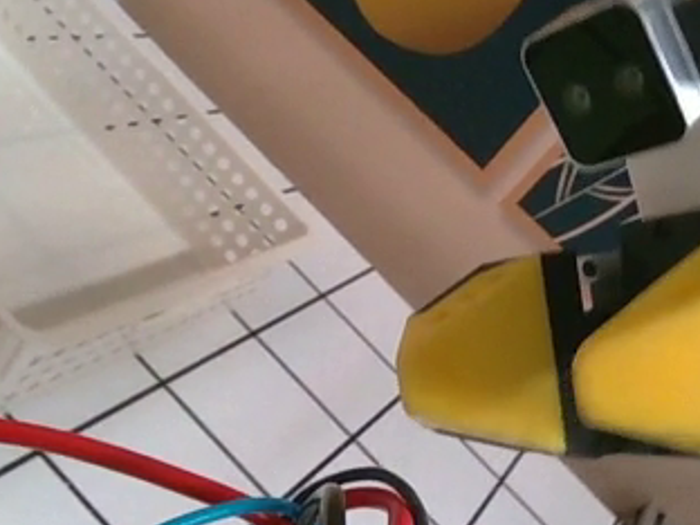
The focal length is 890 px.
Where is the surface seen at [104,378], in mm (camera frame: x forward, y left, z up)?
(506, 140, -66)

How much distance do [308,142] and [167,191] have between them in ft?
0.779

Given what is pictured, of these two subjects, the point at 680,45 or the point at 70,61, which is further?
the point at 70,61

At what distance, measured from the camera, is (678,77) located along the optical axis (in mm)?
216

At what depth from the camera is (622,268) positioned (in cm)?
25.2

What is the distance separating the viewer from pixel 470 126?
78.5 centimetres

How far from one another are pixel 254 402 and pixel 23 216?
18.4 cm

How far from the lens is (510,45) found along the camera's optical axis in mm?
753

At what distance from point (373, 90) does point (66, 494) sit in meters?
0.493

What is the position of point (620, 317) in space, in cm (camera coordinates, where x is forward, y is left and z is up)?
(17.7, -5.5, -1.1)

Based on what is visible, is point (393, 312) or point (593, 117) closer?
point (593, 117)

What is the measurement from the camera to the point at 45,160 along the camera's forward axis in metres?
0.614

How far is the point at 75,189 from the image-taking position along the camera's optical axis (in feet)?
1.996

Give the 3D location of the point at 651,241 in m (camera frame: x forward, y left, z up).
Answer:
(0.244, -0.083, 0.006)

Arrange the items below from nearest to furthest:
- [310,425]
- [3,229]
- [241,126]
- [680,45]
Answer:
[680,45] < [3,229] < [310,425] < [241,126]

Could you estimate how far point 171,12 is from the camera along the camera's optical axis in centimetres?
88.7

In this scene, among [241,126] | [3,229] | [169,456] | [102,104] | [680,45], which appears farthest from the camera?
[241,126]

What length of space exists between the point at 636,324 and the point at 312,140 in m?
0.699

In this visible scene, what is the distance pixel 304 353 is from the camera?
634mm

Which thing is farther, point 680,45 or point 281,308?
point 281,308

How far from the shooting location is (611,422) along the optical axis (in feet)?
0.555

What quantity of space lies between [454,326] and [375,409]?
1.367 ft

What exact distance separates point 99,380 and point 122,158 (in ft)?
0.684
